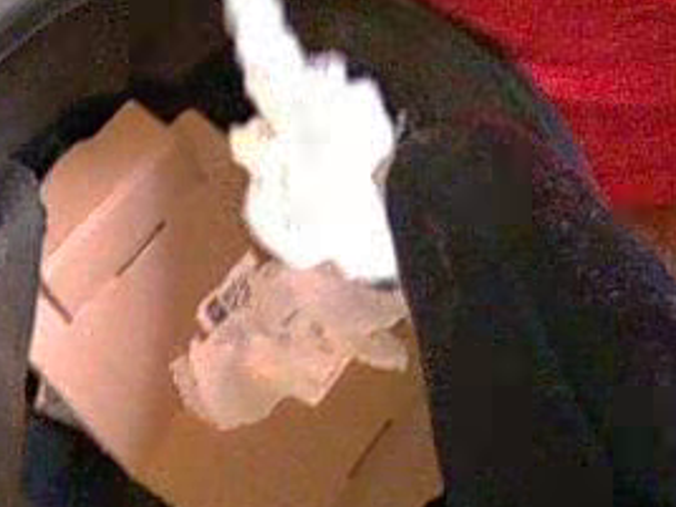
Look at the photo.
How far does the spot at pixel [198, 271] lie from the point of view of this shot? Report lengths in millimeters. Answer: 515 millimeters from the camera.
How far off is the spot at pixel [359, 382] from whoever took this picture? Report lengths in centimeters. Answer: Approximately 51.0 centimeters.
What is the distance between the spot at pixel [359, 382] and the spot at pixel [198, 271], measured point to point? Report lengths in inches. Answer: Roughly 3.9 inches.
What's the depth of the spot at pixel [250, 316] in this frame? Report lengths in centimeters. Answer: I'd say 51.4 centimeters.
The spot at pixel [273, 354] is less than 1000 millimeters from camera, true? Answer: yep
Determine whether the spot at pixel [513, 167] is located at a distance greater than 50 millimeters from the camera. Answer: yep
